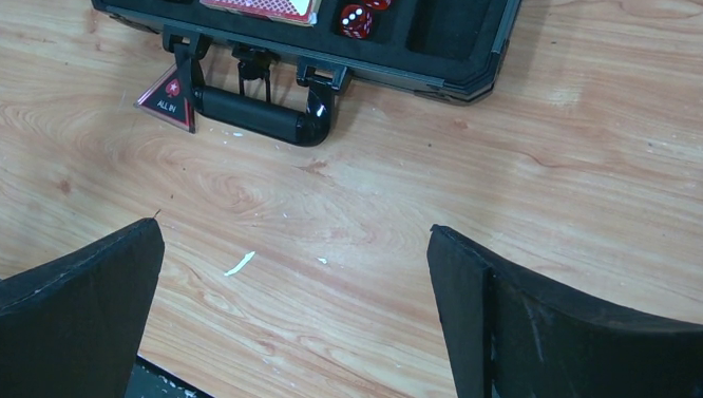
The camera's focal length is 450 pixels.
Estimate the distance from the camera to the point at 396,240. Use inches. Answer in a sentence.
The distance from the camera to the point at 396,240 is 13.1 inches.
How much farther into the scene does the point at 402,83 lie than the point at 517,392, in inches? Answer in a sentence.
Along the depth axis, the point at 402,83 lies beyond the point at 517,392 by 8.3 inches.
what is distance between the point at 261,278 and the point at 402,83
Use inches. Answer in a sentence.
Taking depth into account, the point at 261,278 and the point at 402,83 are 7.3 inches apart.
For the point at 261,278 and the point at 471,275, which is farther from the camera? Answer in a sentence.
Between the point at 261,278 and the point at 471,275, the more distant from the lens is the point at 261,278.
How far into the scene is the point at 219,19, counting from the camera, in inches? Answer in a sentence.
Relative to the camera, the point at 219,19 sits at a depth of 12.4 inches.
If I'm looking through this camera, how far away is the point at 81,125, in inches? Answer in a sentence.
Along the camera's viewing axis, the point at 81,125 is 16.4 inches out.
